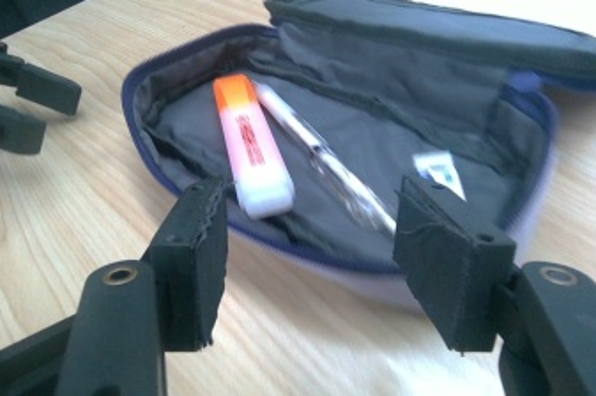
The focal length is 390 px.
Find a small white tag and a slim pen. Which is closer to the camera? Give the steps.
Small white tag: at (437, 167), depth ≈ 17.6 cm
Slim pen: at (322, 161), depth ≈ 19.7 cm
Depths: 17.6 < 19.7
Closer: small white tag
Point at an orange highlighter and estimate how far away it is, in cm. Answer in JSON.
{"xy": [252, 149], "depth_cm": 18.9}
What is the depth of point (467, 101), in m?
0.20
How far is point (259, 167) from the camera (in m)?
0.18
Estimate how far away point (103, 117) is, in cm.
28.2
